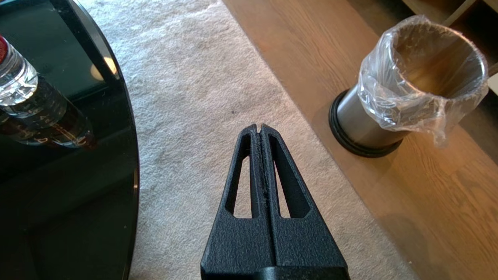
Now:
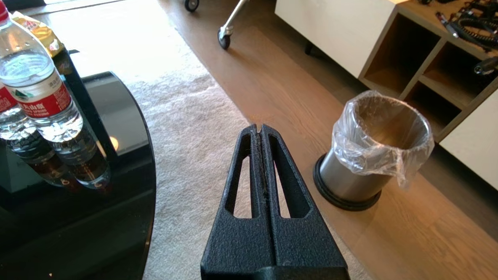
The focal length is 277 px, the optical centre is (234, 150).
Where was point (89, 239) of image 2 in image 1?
[59, 239]
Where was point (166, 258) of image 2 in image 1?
[168, 207]
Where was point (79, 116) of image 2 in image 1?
[28, 69]
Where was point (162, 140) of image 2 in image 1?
[157, 74]
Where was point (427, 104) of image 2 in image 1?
[481, 29]
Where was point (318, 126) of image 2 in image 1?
[339, 56]
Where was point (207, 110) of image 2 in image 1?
[208, 36]
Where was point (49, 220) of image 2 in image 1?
[8, 214]
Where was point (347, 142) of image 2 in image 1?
[378, 87]
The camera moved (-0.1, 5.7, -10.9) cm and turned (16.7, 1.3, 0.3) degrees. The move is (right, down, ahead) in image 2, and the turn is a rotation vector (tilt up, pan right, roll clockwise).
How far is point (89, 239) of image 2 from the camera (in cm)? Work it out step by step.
Match in image 1: (59, 239)
Lens distortion: small
Without the rotation = (59, 239) rotated by (-16.7, -1.3, -0.3) degrees = (22, 344)
Shift in y = 344 - 239 = 105 px
Pixels from centre = 344 - 150 = 194 px
Depth = (focal length * move down - pixels from centre * move ahead) / shift = (277 * 5.7 - 194 * (-10.9)) / 105 = (1578.9 - (-2114.6)) / 105 = 3693.5 / 105 = 35.2 cm
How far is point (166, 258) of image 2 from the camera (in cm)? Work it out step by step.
Match in image 1: (168, 207)
Lens distortion: small
Without the rotation = (168, 207) rotated by (-16.7, -1.3, -0.3) degrees = (154, 300)
Shift in y = 300 - 258 = 42 px
Pixels from centre = 300 - 150 = 150 px
Depth = (focal length * move down - pixels from centre * move ahead) / shift = (277 * 5.7 - 150 * (-10.9)) / 42 = (1578.9 - (-1635)) / 42 = 3213.9 / 42 = 76.5 cm
